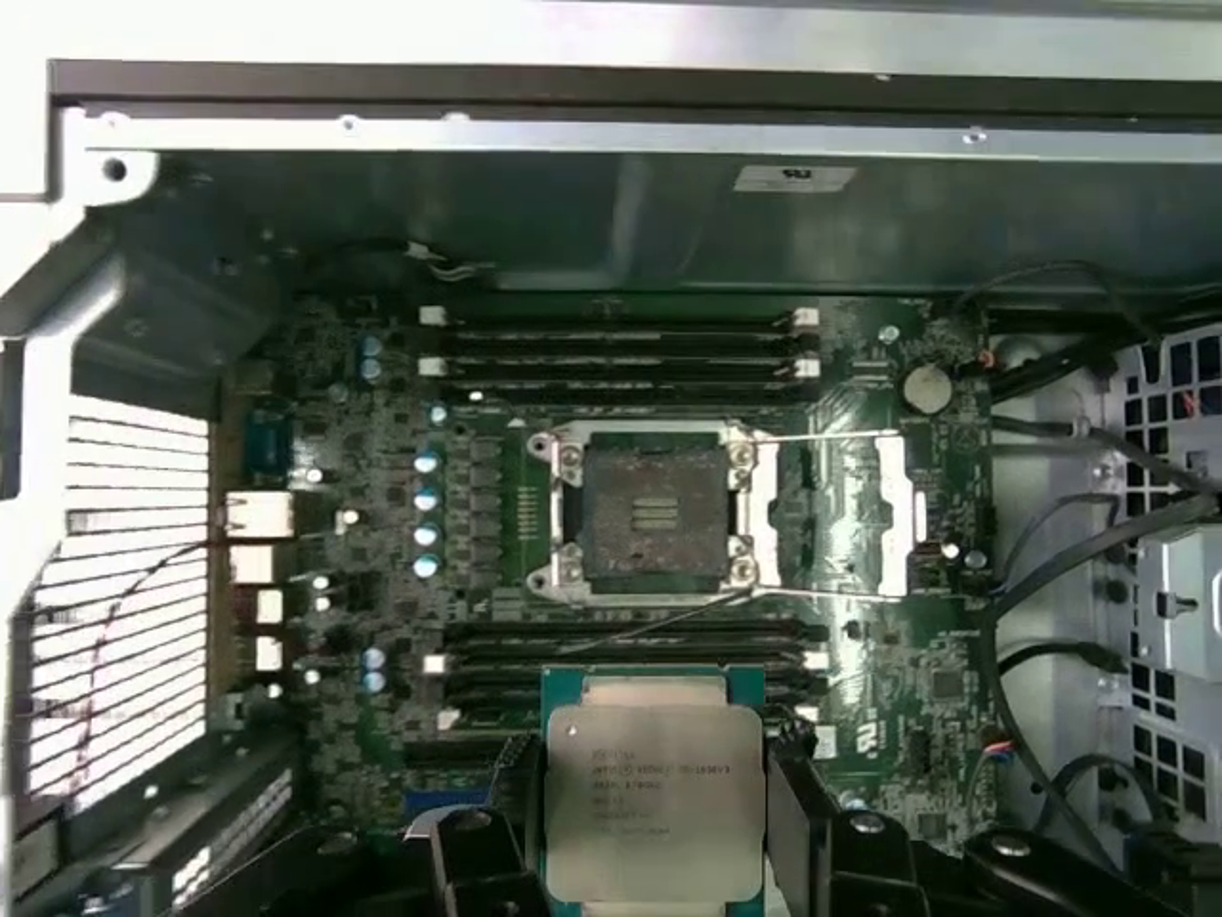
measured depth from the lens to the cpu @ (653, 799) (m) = 0.148
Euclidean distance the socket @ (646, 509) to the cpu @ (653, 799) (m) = 0.168
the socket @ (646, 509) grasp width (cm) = 8.8
